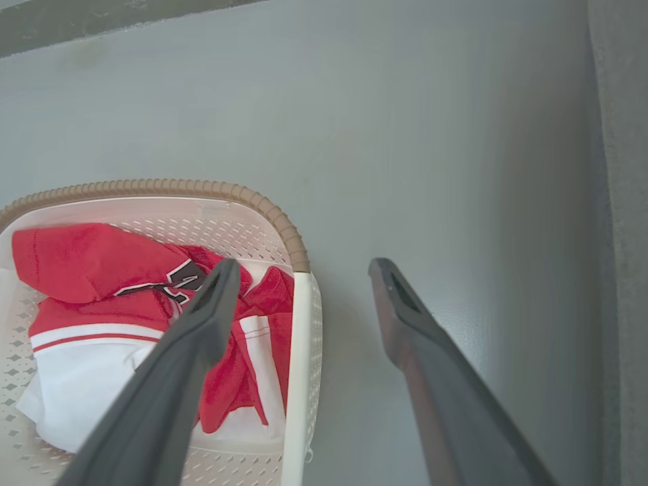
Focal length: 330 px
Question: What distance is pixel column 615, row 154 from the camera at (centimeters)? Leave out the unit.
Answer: 20.0

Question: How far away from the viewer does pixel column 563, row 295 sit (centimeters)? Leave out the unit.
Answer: 23.6

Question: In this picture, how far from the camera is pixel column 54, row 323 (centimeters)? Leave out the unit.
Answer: 23.3

